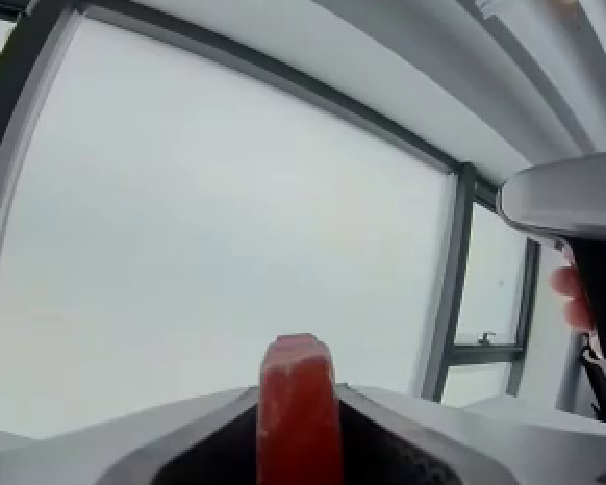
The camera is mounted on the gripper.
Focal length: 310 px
> Distance of the meat @ (x=298, y=458) from the lens (m)?
about 0.066m
> Distance of the spot at (x=300, y=236) from the lens (m)?
about 1.017m
> Distance of the spot at (x=188, y=315) from the lens (m)?
about 0.847m
